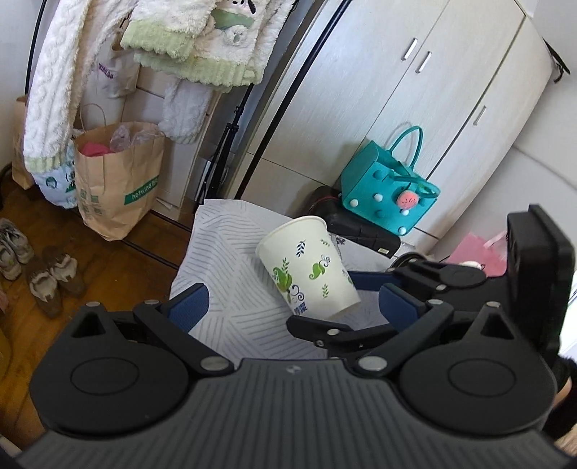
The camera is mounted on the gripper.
- Where in the image do you see a paper bag, and how far from the camera (in centimeters)? If something is missing from the image, reply NOT_FOUND.
- [115, 180], 67 centimetres
- Where in the image can you see a black case? If something is missing from the image, reply NOT_FOUND.
- [360, 227]
- Point to a teal bag. If something is missing from the image, reply NOT_FOUND.
- [389, 194]
